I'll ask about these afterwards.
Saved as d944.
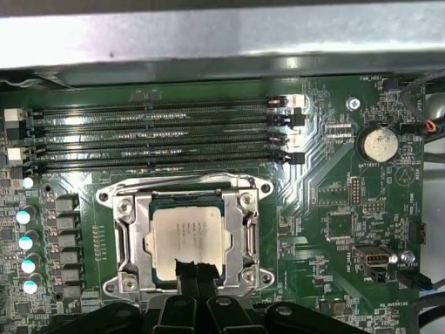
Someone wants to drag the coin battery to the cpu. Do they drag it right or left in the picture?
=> left
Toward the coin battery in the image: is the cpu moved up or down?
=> up
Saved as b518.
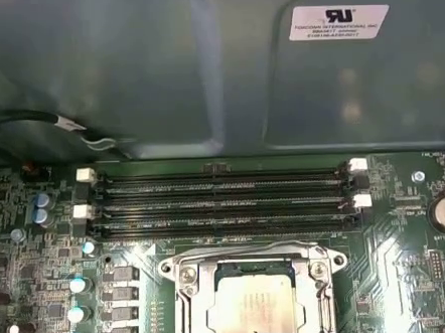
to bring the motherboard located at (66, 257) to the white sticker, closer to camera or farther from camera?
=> closer
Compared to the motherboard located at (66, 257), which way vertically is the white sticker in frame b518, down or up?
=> up
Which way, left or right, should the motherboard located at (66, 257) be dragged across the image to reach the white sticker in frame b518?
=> right
